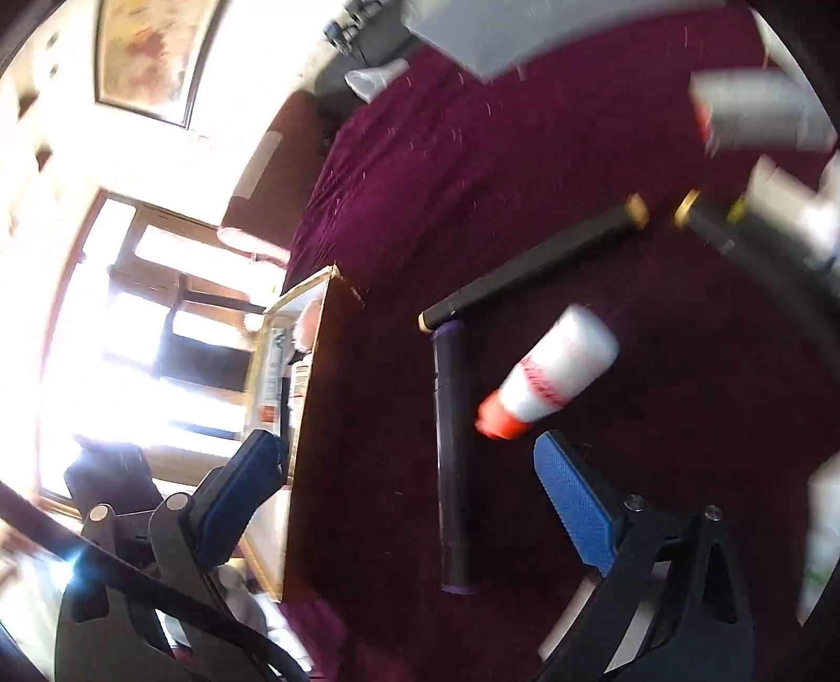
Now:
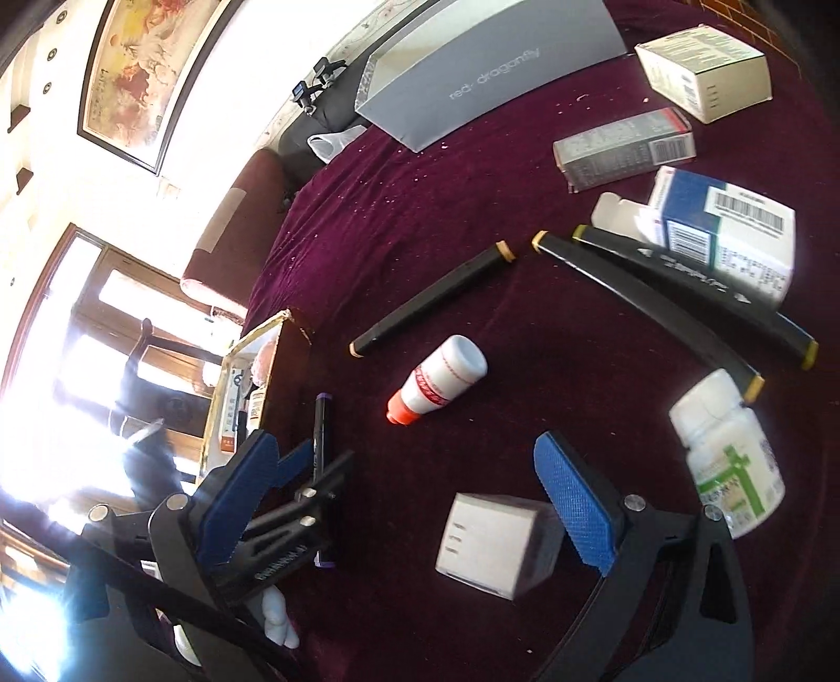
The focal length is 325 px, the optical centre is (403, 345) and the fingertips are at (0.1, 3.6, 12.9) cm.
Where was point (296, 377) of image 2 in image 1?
[346, 348]
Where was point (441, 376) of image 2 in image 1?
[560, 370]
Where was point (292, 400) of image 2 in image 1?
[341, 376]
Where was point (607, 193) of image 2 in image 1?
[765, 159]
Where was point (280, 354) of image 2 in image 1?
[327, 319]
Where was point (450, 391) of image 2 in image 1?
[570, 390]
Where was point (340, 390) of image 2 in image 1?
[405, 368]
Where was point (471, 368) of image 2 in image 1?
[598, 360]
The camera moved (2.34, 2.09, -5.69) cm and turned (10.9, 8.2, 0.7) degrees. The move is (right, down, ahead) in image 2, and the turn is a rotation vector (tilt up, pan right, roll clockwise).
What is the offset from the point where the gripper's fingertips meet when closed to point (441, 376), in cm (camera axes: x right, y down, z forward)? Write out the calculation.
Same point in image 1: (560, 370)
Lens distortion: too large to triangulate
Depth by eye ≈ 16.4 cm
Right of the camera = (x − centre x) × depth ÷ focal length = (441 − 403) × 16.4 ÷ 325 = 1.9 cm
Down from the camera = (y − centre y) × depth ÷ focal length = (376 − 345) × 16.4 ÷ 325 = 1.6 cm
Offset = (right, down, depth) − fingertips = (1.9, 1.6, 16.4) − (0.1, 3.6, 12.9) = (1.8, -2.0, 3.5) cm
Between the fingers? no
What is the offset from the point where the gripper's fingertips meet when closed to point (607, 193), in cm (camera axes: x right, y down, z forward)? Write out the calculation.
Same point in image 1: (765, 159)
Lens distortion: too large to triangulate
Depth by eye ≈ 14.4 cm
Right of the camera ≈ 11.7 cm
Down from the camera ≈ -8.7 cm
Offset = (right, down, depth) − fingertips = (11.7, -8.7, 14.4) − (0.1, 3.6, 12.9) = (11.6, -12.3, 1.5) cm
Between the fingers? no
